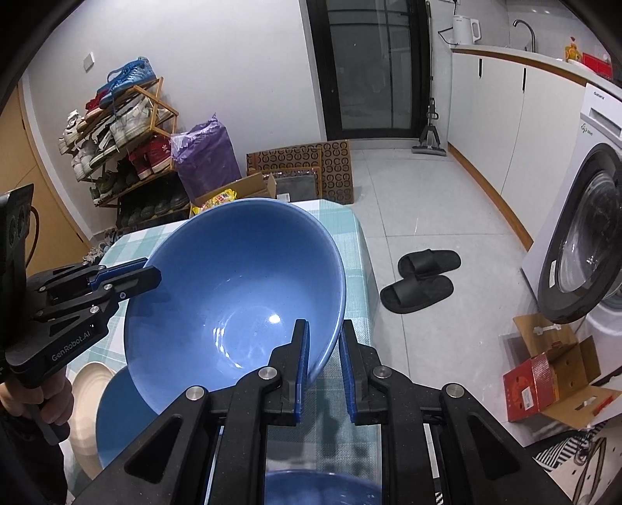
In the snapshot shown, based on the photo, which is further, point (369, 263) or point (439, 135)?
point (439, 135)

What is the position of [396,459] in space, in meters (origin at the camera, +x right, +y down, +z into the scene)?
(0.018, 0.047, 0.043)

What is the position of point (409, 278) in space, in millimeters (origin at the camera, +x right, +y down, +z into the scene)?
(296, 33, 771)

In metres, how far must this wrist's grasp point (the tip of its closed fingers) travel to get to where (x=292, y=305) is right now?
0.075

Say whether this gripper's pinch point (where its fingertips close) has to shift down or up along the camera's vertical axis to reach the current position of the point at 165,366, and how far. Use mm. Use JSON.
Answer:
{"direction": "down", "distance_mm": 37}

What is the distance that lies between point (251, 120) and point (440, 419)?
117.4cm

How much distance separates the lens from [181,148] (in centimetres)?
68.9

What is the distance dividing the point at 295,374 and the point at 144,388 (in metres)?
0.122

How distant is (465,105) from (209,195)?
1.594m

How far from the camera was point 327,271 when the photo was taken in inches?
6.00

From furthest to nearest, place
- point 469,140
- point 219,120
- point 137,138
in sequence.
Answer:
point 469,140 → point 219,120 → point 137,138

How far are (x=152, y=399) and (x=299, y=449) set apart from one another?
0.153 meters

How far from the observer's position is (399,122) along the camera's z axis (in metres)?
1.463

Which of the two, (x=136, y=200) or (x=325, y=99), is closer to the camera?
(x=136, y=200)

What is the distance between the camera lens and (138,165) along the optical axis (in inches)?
30.06

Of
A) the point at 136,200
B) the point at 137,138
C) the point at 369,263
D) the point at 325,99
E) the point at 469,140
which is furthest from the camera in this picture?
the point at 325,99

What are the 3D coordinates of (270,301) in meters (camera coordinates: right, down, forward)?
(-0.047, 0.029, 0.210)

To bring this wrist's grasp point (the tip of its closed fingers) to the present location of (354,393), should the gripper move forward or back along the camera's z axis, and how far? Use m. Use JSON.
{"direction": "back", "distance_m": 0.057}

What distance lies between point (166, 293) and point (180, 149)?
2.631 feet

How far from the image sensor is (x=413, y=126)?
1472 millimetres

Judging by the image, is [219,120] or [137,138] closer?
[137,138]

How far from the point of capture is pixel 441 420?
0.200 ft

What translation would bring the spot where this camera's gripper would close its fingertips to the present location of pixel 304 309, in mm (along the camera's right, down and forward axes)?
(-16, -4, 60)

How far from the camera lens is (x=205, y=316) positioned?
20.0 cm

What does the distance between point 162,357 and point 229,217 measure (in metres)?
0.129

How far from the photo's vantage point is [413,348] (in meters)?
0.675

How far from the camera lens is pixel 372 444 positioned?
0.603 feet
